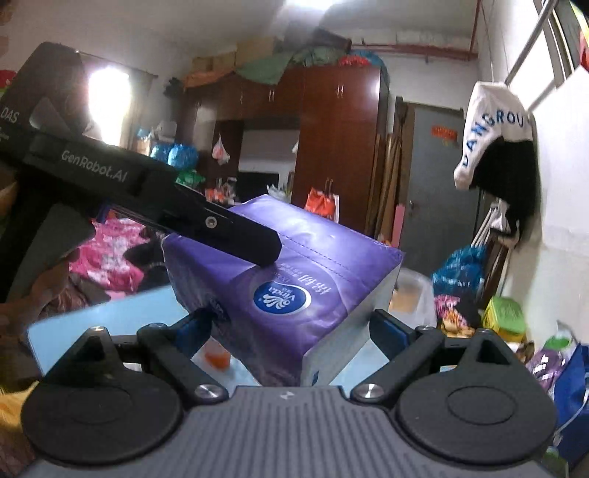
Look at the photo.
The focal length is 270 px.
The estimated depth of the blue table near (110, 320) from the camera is 0.35 m.
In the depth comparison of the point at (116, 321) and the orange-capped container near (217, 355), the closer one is the orange-capped container near (217, 355).
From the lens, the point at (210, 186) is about 3.22 m away.
